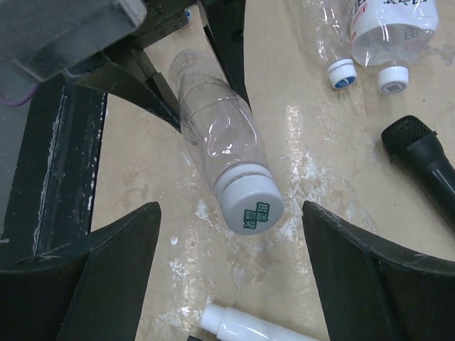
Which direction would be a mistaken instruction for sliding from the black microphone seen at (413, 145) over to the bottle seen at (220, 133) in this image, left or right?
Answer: right
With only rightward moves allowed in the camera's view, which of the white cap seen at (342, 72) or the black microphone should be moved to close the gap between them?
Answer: the white cap
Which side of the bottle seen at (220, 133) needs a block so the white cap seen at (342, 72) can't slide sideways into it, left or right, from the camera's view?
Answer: right
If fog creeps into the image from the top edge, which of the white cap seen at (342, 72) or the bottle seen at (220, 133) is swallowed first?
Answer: the white cap
